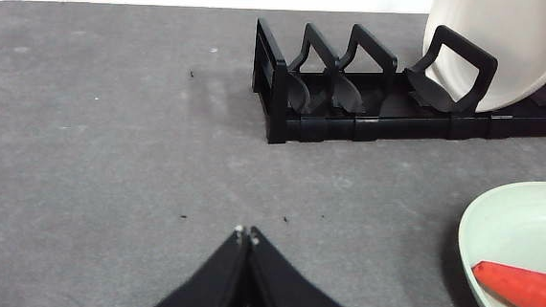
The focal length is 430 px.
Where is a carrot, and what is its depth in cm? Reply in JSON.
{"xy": [515, 285], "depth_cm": 25.2}
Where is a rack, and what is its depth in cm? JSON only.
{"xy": [364, 104], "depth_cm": 42.6}
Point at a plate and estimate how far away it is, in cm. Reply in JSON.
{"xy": [508, 240], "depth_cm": 29.9}
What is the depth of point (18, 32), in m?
0.591
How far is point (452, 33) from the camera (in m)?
0.452
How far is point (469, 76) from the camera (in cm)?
46.2
